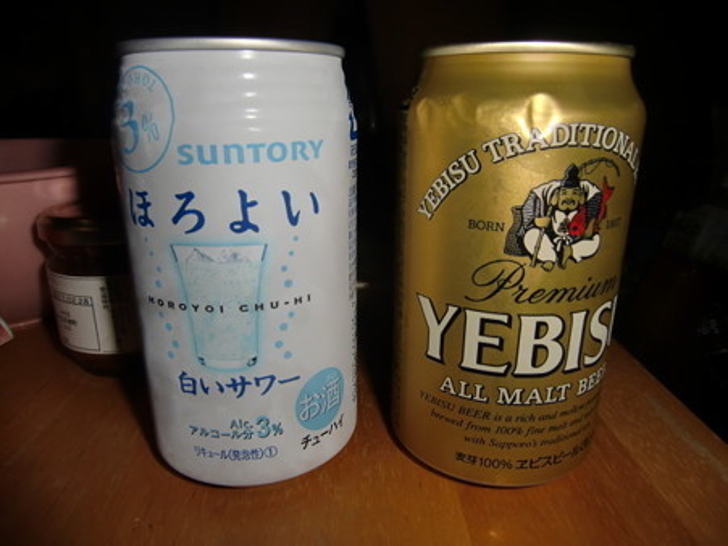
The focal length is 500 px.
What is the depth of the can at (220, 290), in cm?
15.6
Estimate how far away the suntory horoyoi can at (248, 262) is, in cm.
15.6
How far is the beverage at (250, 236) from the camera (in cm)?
15.6
